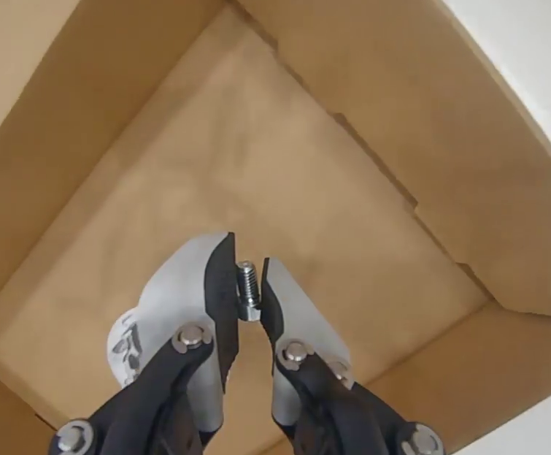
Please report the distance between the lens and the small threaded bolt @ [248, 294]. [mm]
Roughly 127mm.
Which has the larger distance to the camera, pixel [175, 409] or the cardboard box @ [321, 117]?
The cardboard box @ [321, 117].
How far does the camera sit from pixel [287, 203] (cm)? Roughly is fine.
Roughly 19cm.
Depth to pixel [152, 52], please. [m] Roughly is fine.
Roughly 0.16m.
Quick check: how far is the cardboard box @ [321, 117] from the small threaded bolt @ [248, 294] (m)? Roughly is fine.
Roughly 0.10m.
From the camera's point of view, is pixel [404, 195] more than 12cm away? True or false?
True.
